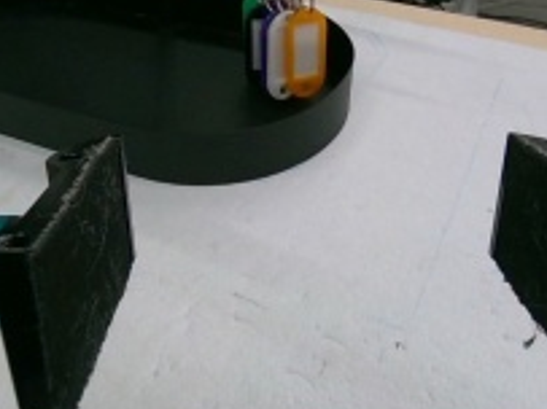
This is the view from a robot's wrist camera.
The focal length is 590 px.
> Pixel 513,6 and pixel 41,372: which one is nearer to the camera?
pixel 41,372
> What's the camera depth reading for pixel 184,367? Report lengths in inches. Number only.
8.0
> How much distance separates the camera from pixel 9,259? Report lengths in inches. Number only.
2.8
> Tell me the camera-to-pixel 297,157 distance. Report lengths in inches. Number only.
11.1
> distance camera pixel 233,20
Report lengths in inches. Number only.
15.0
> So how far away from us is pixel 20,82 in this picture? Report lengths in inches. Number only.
13.7
